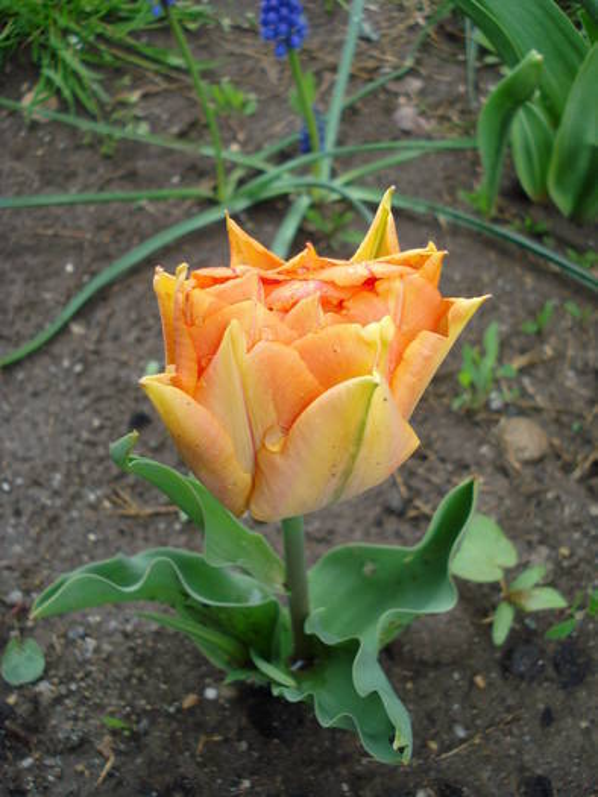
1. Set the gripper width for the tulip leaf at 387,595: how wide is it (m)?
Best guess: 0.038 m.
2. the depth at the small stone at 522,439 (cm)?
51.5 cm from the camera.
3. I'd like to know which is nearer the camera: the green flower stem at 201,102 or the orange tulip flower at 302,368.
Going with the orange tulip flower.
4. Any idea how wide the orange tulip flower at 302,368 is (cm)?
Close to 6.9 cm.
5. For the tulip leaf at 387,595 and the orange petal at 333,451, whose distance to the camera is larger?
Farther: the tulip leaf
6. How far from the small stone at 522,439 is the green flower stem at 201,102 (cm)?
~20.3 cm
